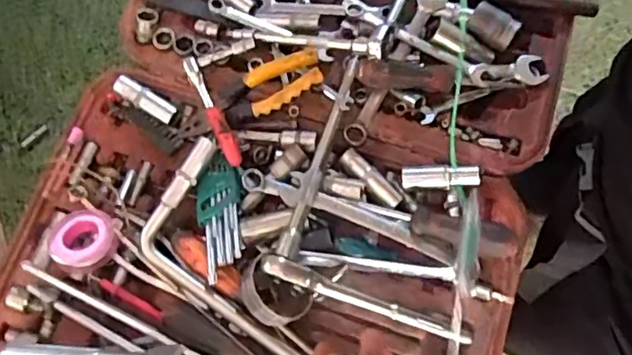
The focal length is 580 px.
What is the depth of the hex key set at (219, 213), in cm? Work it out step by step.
Edge pixels: (215, 159), (214, 283)
Actual size parallel to the image plane ≈ 12.7 cm
Apparent size = √((215 - 214)² + (283 - 159)²) = 124 px
Distance from the camera = focal length × actual size / apparent size = 580 × 12.7 / 124 = 59.4 cm
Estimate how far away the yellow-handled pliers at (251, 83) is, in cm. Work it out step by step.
Edge pixels: (182, 129), (316, 50)
Actual size parallel to the image plane ≈ 17.3 cm
Apparent size = √((316 - 182)² + (129 - 50)²) = 156 px
Distance from the camera = focal length × actual size / apparent size = 580 × 17.3 / 156 = 64.3 cm
